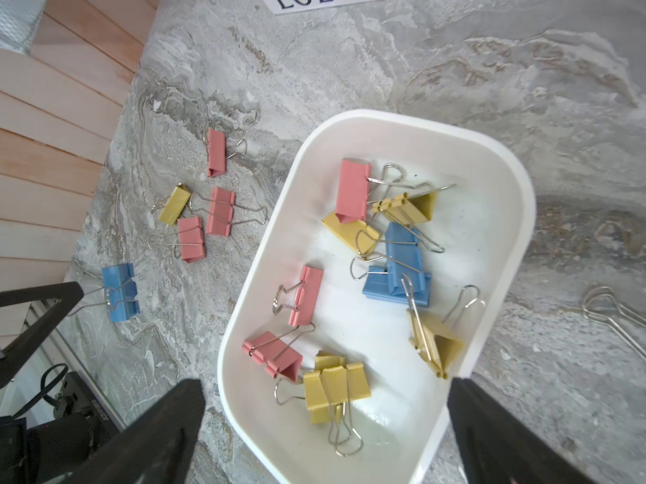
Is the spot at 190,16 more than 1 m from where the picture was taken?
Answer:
nope
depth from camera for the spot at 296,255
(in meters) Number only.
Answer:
0.252
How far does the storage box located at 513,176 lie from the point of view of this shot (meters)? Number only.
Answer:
0.148
